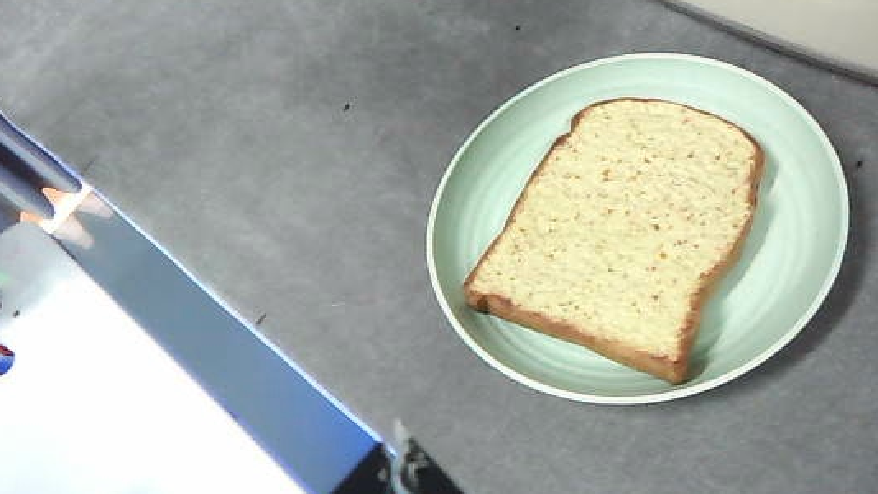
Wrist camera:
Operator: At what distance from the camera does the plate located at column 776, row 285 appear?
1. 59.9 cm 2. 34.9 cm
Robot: 2
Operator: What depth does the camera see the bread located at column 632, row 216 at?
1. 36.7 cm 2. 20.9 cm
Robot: 1
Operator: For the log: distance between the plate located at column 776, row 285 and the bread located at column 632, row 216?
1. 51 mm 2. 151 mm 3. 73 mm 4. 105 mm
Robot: 3
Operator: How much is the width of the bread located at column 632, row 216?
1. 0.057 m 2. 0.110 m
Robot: 2
